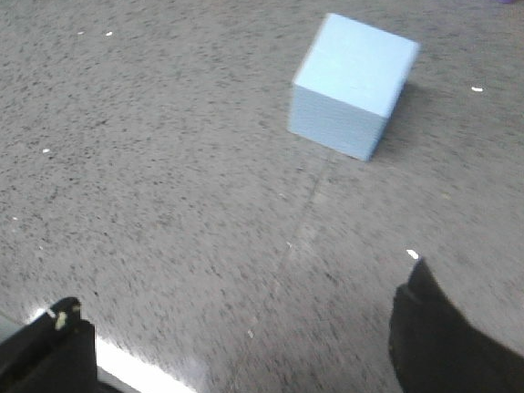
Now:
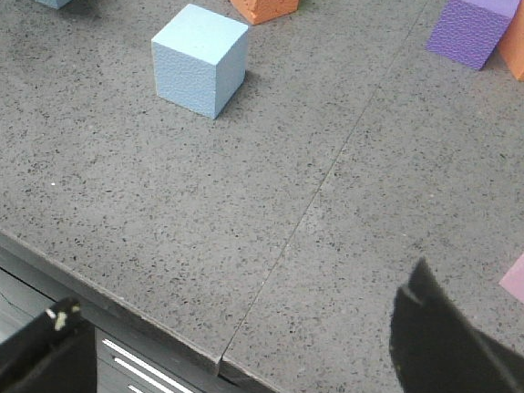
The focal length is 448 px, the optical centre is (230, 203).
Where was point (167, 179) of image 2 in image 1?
[136, 209]
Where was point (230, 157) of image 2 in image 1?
[205, 171]
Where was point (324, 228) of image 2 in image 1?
[317, 254]
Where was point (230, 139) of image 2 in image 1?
[204, 146]
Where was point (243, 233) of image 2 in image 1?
[225, 271]
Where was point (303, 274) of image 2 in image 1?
[293, 316]
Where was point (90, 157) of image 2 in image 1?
[49, 190]
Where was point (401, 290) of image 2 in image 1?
on the gripper
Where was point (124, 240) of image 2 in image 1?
[95, 292]
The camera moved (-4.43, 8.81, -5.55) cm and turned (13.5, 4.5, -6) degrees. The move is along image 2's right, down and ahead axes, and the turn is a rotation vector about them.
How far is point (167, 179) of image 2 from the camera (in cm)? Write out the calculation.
Match in image 1: (136, 209)
Lens distortion: small
Corrected for the turn = (136, 209) rotated by (-13.5, -4.5, 6) degrees = (89, 306)
Shift in y = 306 - 179 = 127 px
Pixels from centre = 306 - 203 = 103 px
Depth = (focal length × move down - pixels from centre × move ahead) / shift = (448 × 8.81 - 103 × (-5.55)) / 127 = (3946.88 - (-571.65)) / 127 = 4518.53 / 127 = 35.6 cm
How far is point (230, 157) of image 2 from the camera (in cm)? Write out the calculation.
Match in image 1: (205, 171)
Lens distortion: small
Corrected for the turn = (205, 171) rotated by (-13.5, -4.5, 6) degrees = (167, 273)
Shift in y = 273 - 157 = 116 px
Pixels from centre = 273 - 203 = 70 px
Depth = (focal length × move down - pixels from centre × move ahead) / shift = (448 × 8.81 - 70 × (-5.55)) / 116 = (3946.88 - (-388.5)) / 116 = 4335.38 / 116 = 37.4 cm
